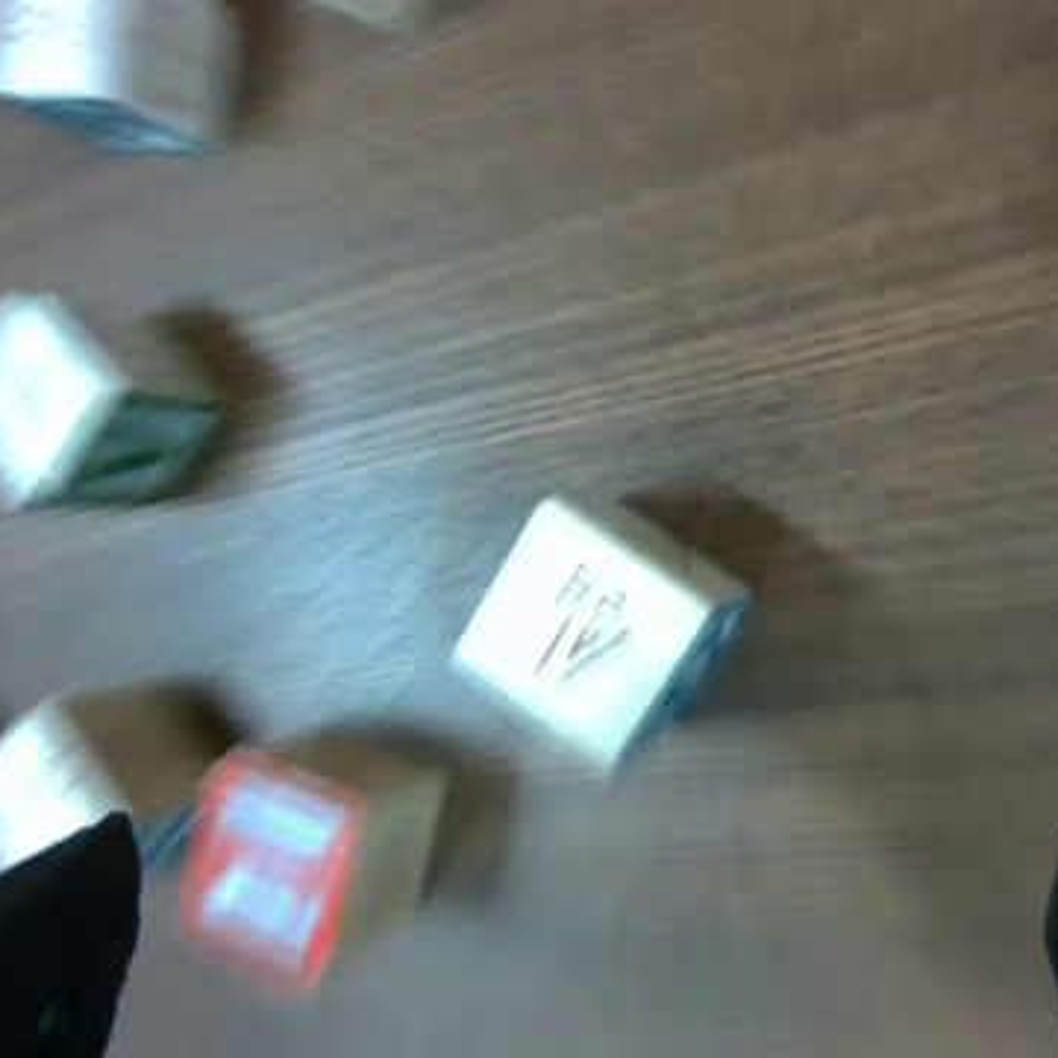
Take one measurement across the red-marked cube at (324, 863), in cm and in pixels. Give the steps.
True size ≈ 4.2 cm
Opposite edges: (192, 829), (422, 889)
Size in pixels = sqrt((422 - 192)^2 + (889 - 829)^2) = 238 px
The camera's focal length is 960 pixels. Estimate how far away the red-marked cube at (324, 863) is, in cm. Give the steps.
Depth = focal length * true size / size in pixels = 960 * 4.2 / 238 = 16.9 cm
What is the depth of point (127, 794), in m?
0.18
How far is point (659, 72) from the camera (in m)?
0.17
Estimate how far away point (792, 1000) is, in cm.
15.7
